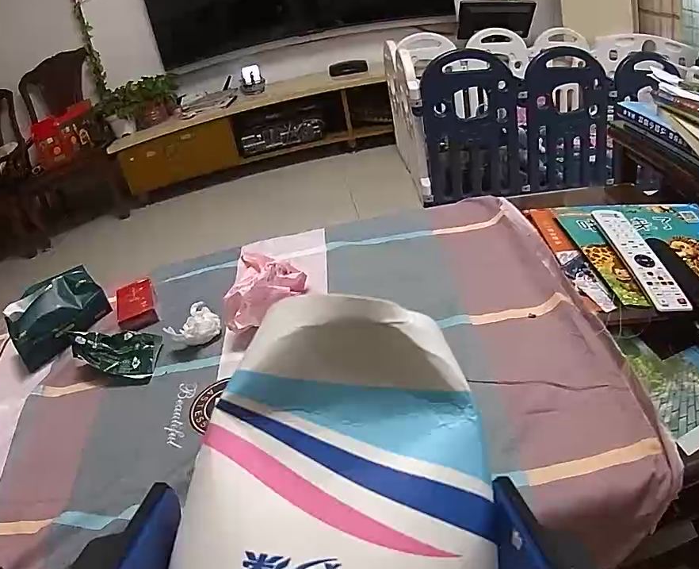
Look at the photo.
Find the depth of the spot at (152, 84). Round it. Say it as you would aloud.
Two hundred twenty-eight centimetres.

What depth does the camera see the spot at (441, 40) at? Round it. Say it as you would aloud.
Two hundred thirteen centimetres.

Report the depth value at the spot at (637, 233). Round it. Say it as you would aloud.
Fifty-four centimetres.

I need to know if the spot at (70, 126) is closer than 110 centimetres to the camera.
Nope.

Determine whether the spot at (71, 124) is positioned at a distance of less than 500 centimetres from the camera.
Yep.

